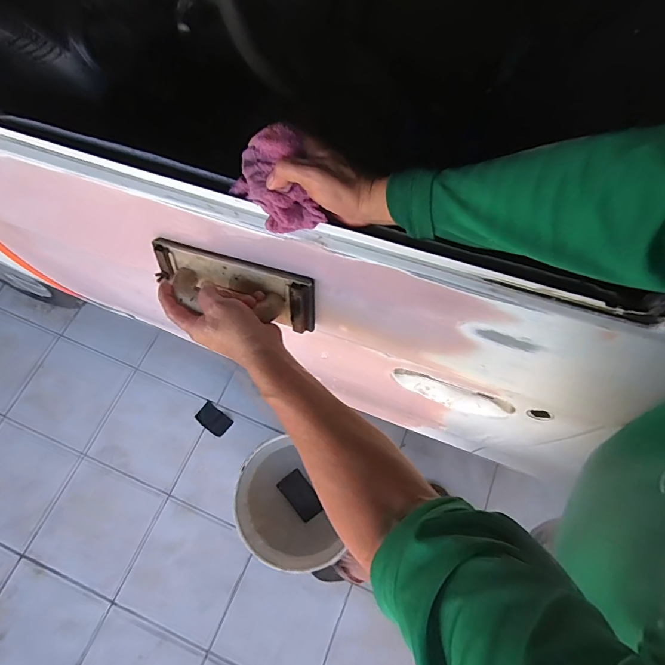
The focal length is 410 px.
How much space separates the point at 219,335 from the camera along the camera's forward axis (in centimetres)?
45.7

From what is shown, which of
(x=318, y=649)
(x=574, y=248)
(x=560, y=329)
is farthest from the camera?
(x=318, y=649)

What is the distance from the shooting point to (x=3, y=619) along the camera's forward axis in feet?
3.729

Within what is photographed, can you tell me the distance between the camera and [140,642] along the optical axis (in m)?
1.143

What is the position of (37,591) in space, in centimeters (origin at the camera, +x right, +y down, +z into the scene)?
(-82.5, 72.7, 116.1)

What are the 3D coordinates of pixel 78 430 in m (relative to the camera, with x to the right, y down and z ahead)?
(-0.812, 0.312, 1.325)

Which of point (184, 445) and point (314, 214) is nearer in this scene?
point (314, 214)

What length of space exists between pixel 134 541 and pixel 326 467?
114.0cm

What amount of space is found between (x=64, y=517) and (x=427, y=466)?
1104 mm

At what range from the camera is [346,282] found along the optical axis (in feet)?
1.580

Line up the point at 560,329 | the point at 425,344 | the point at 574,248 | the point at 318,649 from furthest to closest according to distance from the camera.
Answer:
the point at 318,649
the point at 425,344
the point at 560,329
the point at 574,248

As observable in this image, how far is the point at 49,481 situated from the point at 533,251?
1.482 m

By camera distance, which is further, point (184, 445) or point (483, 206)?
point (184, 445)

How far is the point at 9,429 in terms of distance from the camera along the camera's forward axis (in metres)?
1.317

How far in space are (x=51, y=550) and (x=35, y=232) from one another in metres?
1.008

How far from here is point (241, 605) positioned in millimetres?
1199

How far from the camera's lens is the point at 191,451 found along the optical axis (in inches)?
50.99

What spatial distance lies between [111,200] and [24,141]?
0.455 ft

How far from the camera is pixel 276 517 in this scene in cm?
109.6

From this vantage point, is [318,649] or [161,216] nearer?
[161,216]

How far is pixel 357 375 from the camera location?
69.2 cm

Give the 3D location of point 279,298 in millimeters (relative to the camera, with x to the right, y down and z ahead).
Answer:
(-66, -42, 513)

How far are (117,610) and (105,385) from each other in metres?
0.660
